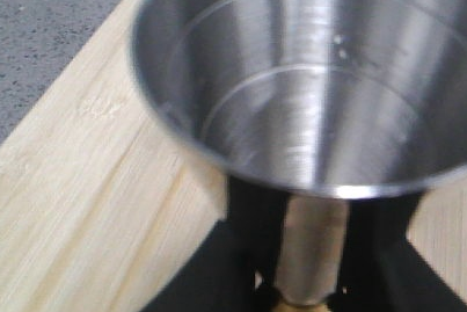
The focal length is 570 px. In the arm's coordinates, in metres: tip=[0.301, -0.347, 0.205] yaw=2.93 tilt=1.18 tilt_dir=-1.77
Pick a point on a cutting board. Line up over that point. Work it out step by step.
Cutting board: pixel (88, 209)
Going straight down, the gripper lands at: (304, 238)
Offset right in the image ≈ -0.076 m
Offset up in the image ≈ 0.054 m
Image right, in the arm's axes = (cos(yaw), sin(yaw)) = (cos(2.93), sin(2.93)) = (-0.978, 0.210)
Image up, in the arm's axes = (-sin(yaw), cos(yaw)) = (-0.210, -0.978)
Move = offset right × image right + offset up × image up = -0.076 × (-0.978, 0.210) + 0.054 × (-0.210, -0.978) = (0.063, -0.069) m
Goal = tip + move = (0.301, -0.347) + (0.063, -0.069) = (0.364, -0.416) m
Length of the move = √(0.063² + (-0.069)²) = 0.093 m
Lined up before the move (within 0.02 m)? 0.093 ≥ 0.02, so no
